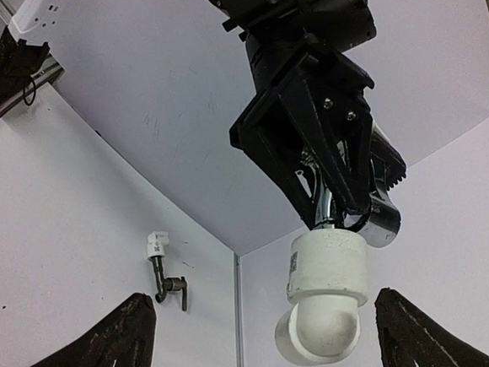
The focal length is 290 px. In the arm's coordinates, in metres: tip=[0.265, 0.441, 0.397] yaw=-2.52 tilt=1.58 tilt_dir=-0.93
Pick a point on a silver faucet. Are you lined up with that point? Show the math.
Silver faucet: at (323, 202)
Where the gripper would land if lowered vertically: left of the picture
Offset right in the picture ≈ 0.011 m
Offset up in the picture ≈ 0.062 m
Picture right, in the arm's axes = (cos(yaw), sin(yaw)) = (cos(-2.52), sin(-2.52)) = (-0.813, -0.582)
Picture up, in the arm's axes = (-sin(yaw), cos(yaw)) = (0.582, -0.813)
Move = offset right × picture right + offset up × picture up = 0.011 × (-0.813, -0.582) + 0.062 × (0.582, -0.813) = (0.027, -0.057) m
Target = tip + move = (0.265, 0.441) + (0.027, -0.057) = (0.292, 0.384) m
Distance to move = √(0.027² + (-0.057)²) = 0.063 m
Lined up (within 0.02 m)? 0.063 ≥ 0.02, so no
